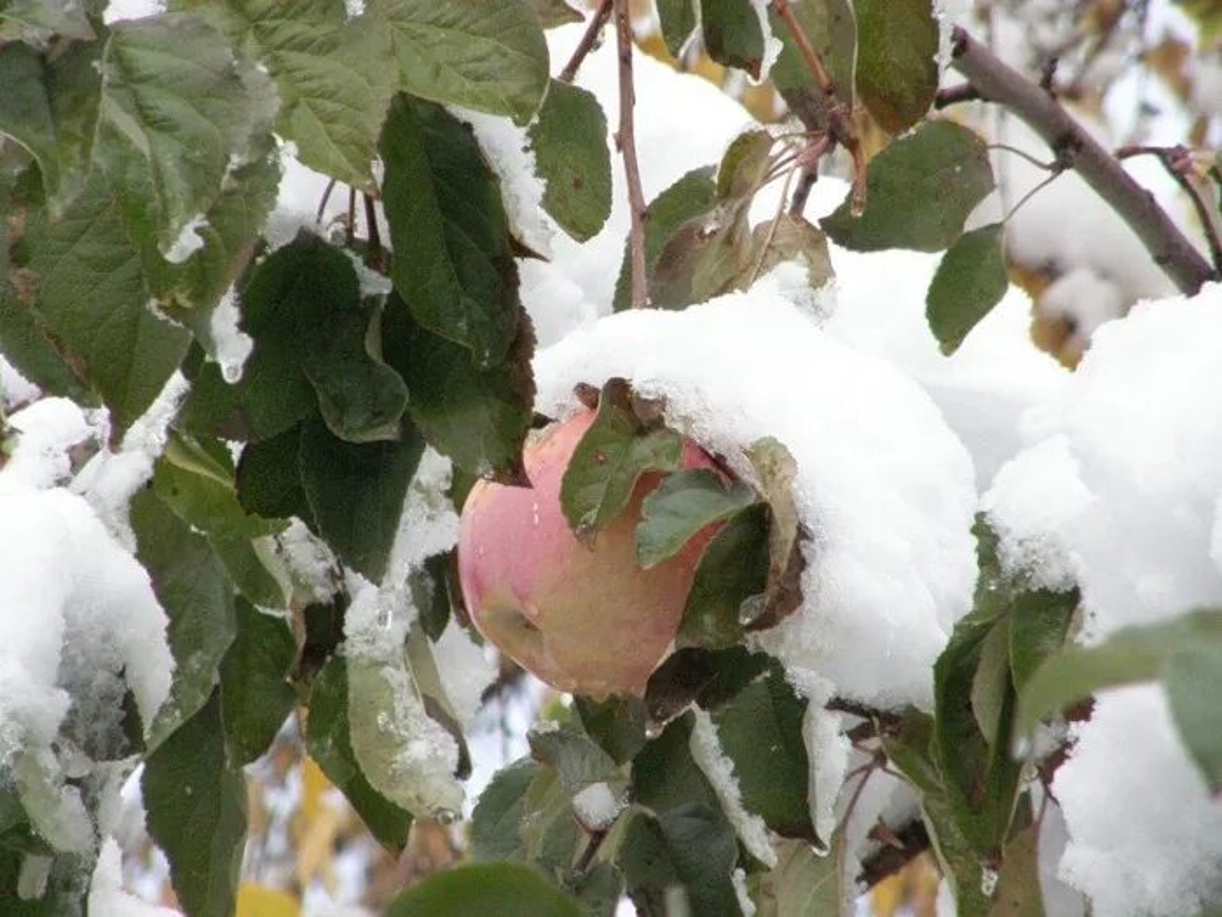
the apple at [571, 579] physical width (mm)	68
grip width for the brown branch at [1083, 161] (mm)	10
farther one between the brown branch at [1083, 161] and the apple at [571, 579]	brown branch
